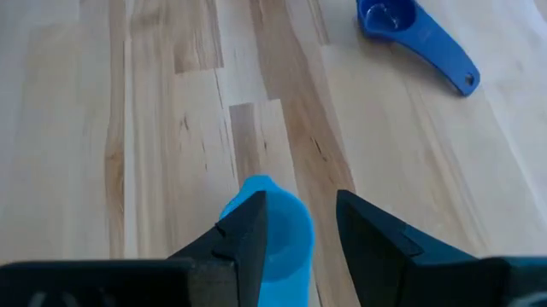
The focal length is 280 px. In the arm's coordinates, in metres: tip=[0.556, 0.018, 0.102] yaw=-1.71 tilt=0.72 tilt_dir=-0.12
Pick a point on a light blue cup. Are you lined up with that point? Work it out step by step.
Light blue cup: pixel (291, 235)
Going straight down, the gripper lands at: (295, 224)
Gap right in the image ≈ -0.002 m
Gap up in the image ≈ -0.006 m
Image right, in the arm's axes = (cos(yaw), sin(yaw)) = (cos(-1.71), sin(-1.71)) = (-0.139, -0.990)
Image up, in the arm's axes = (-sin(yaw), cos(yaw)) = (0.990, -0.139)
Move = gap right · image right + gap up · image up = -0.002 · (-0.139, -0.990) + (-0.006) · (0.990, -0.139) = (-0.006, 0.003) m
New position = tip + move = (0.556, 0.018) + (-0.006, 0.003) = (0.550, 0.021) m
Distance to move = √((-0.006)² + 0.003²) = 0.007 m
Lined up (within 0.02 m)? 0.007 < 0.02, so yes
